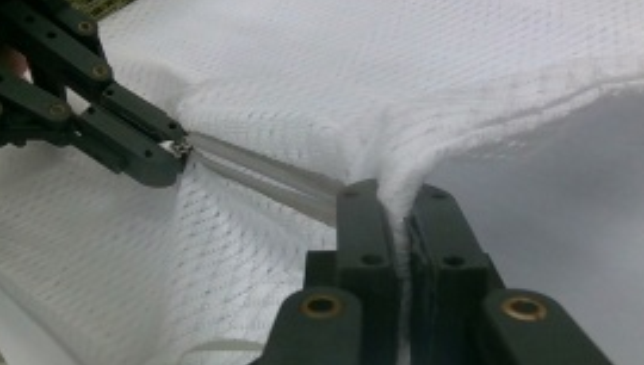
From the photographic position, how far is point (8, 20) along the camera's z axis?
218 mm

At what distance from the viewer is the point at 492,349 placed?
0.214ft

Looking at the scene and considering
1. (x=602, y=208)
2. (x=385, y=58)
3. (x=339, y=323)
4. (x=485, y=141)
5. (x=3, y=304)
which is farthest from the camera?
(x=385, y=58)

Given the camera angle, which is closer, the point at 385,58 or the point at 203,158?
the point at 203,158

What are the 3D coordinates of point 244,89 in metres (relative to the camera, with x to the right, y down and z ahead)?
(-0.043, -0.051, 0.291)

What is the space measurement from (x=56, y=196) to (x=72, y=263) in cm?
5.2

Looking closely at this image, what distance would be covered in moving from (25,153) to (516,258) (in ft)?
0.93

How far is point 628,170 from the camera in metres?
0.20

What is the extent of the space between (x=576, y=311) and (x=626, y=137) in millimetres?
84

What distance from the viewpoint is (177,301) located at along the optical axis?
0.647 feet

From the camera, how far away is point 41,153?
310mm

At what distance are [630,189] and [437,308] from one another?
160 millimetres

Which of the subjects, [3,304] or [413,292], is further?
[3,304]

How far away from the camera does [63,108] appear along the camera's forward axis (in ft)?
0.68

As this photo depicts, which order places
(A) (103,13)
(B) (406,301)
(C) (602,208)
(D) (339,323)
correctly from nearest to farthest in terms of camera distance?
(D) (339,323) < (B) (406,301) < (C) (602,208) < (A) (103,13)

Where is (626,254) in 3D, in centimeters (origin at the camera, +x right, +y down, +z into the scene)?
(11.1, 2.6, 18.2)

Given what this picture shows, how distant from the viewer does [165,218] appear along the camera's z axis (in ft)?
0.81

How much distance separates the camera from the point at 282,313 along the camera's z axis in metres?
0.07

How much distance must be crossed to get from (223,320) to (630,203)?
0.525 feet

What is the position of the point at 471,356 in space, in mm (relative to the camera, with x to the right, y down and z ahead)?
(22, 26, 76)

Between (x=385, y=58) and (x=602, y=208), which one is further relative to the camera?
(x=385, y=58)

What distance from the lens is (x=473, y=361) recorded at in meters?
0.07

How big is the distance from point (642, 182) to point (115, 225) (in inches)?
9.25
